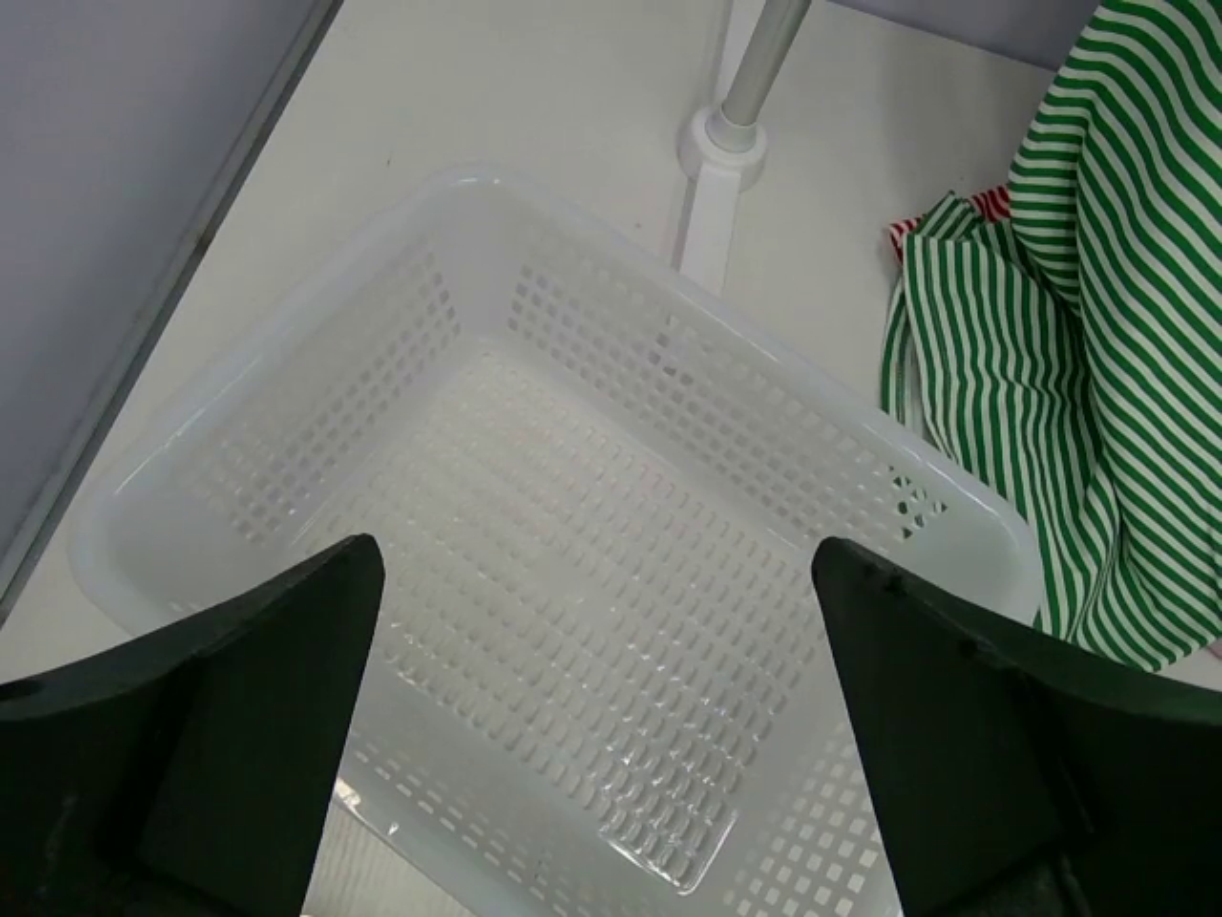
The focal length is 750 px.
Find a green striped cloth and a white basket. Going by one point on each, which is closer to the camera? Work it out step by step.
Green striped cloth: pixel (1054, 352), depth ≈ 47.5 cm
White basket: pixel (596, 476), depth ≈ 42.7 cm
Comparison: 42.7 < 47.5
Closer to the camera: white basket
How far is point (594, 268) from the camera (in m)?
0.371
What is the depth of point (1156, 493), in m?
0.404
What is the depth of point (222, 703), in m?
0.090
